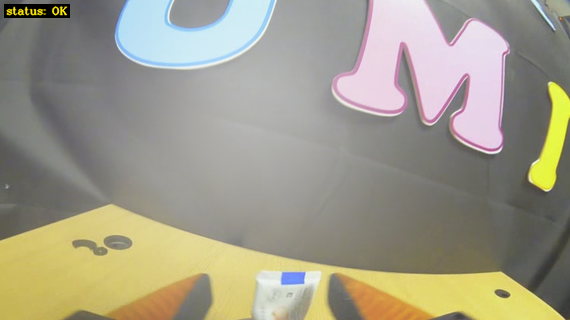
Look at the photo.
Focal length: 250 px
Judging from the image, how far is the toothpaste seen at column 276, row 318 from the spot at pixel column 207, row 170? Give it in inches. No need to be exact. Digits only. 12
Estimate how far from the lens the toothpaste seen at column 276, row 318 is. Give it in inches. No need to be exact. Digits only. 5
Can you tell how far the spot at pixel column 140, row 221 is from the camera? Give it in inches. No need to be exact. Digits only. 17
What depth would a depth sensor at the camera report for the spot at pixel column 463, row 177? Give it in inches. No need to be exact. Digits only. 13
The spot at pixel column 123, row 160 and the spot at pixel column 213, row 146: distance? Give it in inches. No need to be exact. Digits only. 8
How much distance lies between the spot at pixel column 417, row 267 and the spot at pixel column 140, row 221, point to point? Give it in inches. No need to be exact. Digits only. 23
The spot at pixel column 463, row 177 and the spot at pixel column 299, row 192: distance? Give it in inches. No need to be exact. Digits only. 11
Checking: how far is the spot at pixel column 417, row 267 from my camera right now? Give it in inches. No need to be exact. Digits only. 16
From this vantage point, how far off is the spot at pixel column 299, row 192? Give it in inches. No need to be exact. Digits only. 15
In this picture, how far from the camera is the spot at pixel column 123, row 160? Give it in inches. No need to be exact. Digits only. 15
